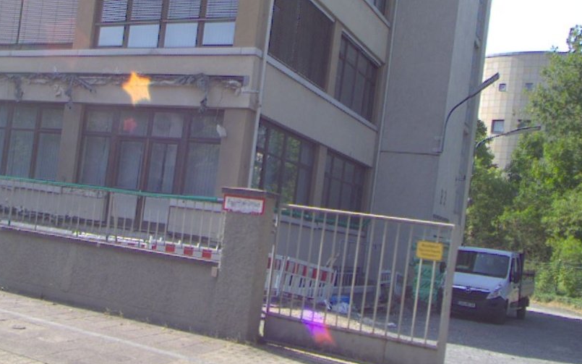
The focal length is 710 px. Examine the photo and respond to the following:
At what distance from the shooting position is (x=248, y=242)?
359 inches

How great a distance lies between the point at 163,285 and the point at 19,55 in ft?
53.3

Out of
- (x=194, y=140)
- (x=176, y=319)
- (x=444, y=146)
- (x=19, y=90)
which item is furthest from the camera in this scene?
(x=444, y=146)

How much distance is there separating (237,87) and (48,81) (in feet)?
22.9

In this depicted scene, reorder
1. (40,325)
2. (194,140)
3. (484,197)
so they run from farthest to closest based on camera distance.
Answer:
(484,197)
(194,140)
(40,325)

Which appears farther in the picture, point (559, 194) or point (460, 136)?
point (559, 194)

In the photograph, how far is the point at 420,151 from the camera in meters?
29.9

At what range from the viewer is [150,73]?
2101 cm

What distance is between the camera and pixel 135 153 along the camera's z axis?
70.9 feet

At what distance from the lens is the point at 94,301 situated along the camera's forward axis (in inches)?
396

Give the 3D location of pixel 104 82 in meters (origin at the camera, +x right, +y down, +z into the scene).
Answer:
(-5.79, -2.95, 21.66)

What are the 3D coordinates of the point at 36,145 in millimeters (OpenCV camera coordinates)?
(-8412, -1171, 22791)

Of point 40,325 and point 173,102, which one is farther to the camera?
point 173,102

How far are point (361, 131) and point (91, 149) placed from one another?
1124 centimetres

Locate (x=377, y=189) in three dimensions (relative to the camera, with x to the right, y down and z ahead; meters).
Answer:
(3.51, 0.32, 30.38)

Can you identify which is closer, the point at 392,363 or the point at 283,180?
the point at 392,363

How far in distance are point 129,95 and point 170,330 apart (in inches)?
517

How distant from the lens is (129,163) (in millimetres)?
21592

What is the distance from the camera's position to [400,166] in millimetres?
30153

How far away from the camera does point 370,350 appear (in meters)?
8.84

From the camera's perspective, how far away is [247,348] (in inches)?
344

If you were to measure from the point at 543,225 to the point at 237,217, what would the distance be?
38.2 metres

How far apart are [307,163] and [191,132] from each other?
221 inches
